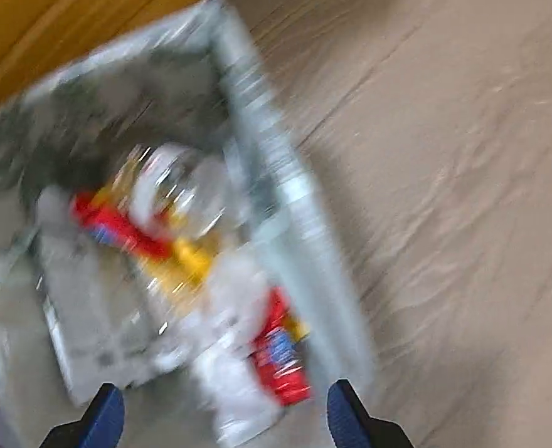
Compare the depth of the spot at (12,30) and the spot at (312,217). Which is farther?
The spot at (12,30).
Is the spot at (159,401) farther from the camera than the spot at (14,20)? True or false?
True.
i need the depth for the spot at (102,71)
Around 21.1 cm.
